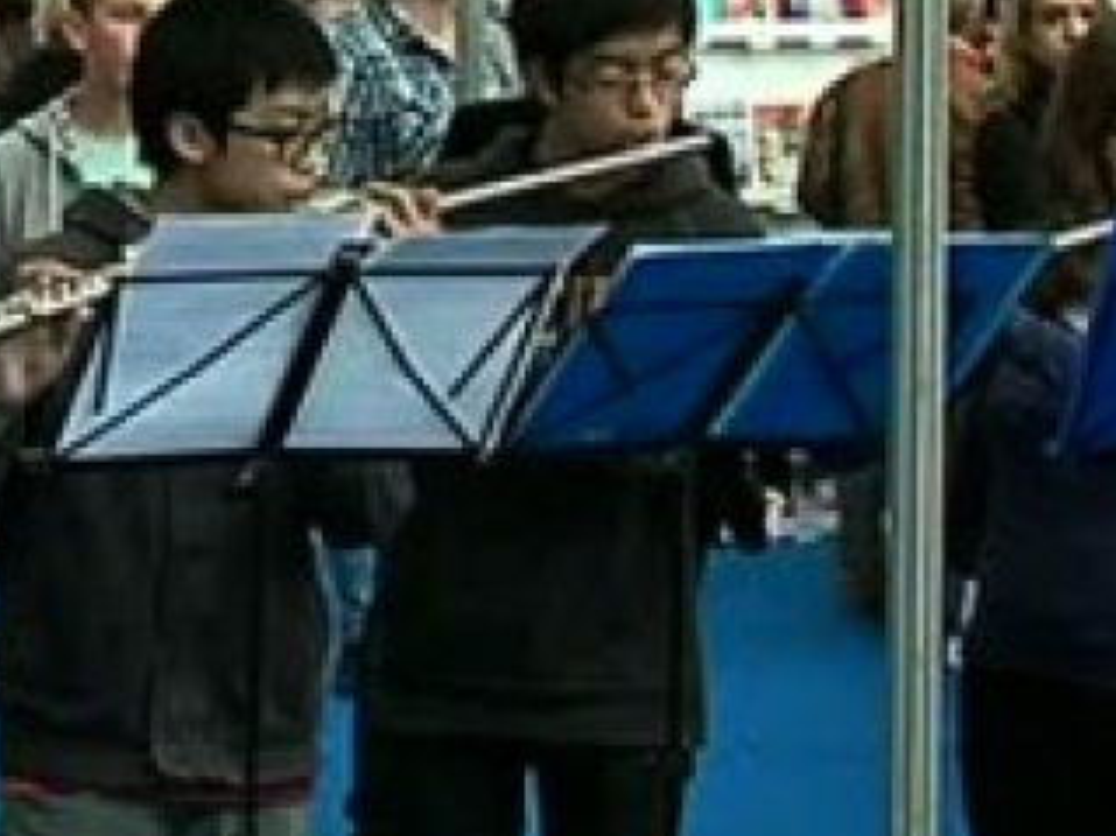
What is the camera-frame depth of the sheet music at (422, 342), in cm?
416.4
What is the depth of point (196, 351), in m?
4.074
